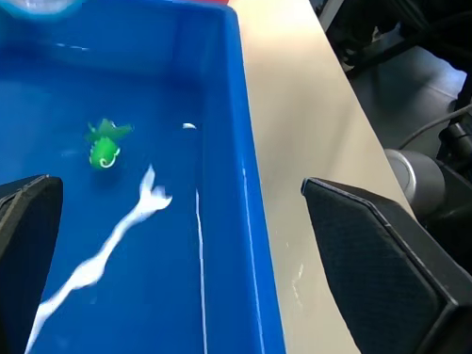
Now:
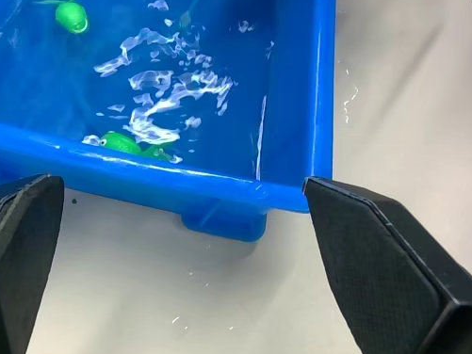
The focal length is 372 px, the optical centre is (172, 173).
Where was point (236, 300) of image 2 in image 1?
out of view
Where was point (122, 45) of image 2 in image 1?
hidden
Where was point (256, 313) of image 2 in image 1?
out of view
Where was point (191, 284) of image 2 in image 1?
out of view
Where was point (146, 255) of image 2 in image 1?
out of view
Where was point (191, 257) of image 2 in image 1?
out of view
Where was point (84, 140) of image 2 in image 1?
out of view
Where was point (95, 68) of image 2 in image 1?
out of view
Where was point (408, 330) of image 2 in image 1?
on the gripper
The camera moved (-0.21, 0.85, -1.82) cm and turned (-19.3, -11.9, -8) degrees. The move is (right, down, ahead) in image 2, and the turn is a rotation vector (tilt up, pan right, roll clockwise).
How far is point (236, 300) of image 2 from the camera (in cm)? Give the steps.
Match in image 1: out of view, so can't triangulate
Depth ≈ 19.2 cm
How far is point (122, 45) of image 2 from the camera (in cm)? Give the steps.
Match in image 1: hidden, so can't triangulate
Depth ≈ 22.3 cm
